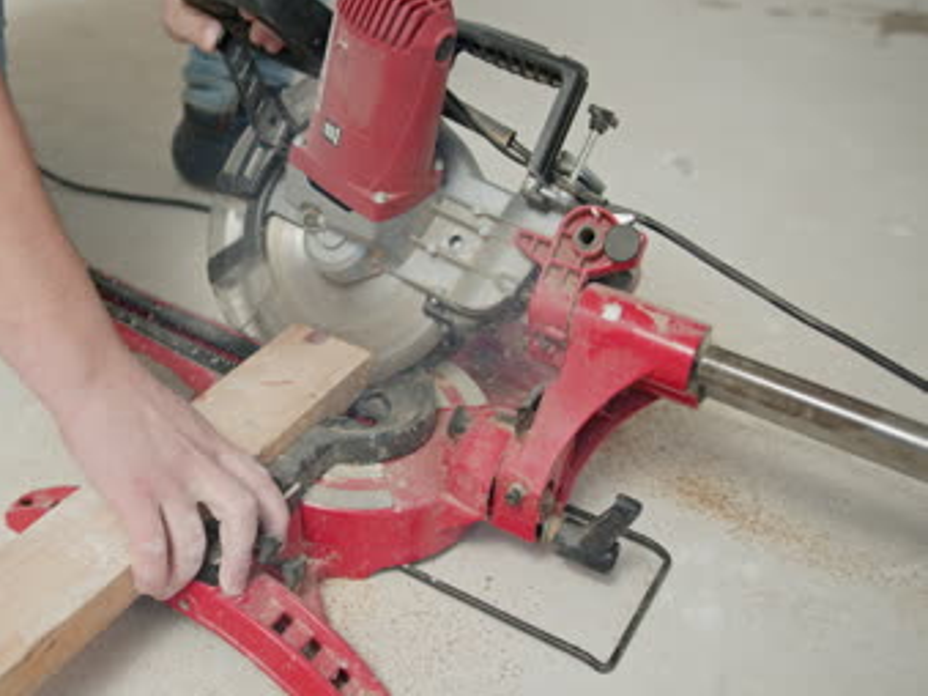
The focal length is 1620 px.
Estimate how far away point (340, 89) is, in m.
1.111
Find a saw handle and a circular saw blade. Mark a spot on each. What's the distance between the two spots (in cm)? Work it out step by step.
Saw handle: pixel (535, 72), depth ≈ 113.0 cm
Circular saw blade: pixel (313, 294), depth ≈ 124.2 cm
Offset in the image plane ≈ 21.6 cm
Depth offset = 124.2 - 113.0 = 11.2 cm
Straight-line distance = √(offset in the image plane² + depth offset²) = √(21.6² + 11.2²) = 24.3 cm
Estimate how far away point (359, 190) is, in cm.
113.6
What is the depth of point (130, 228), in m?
1.460
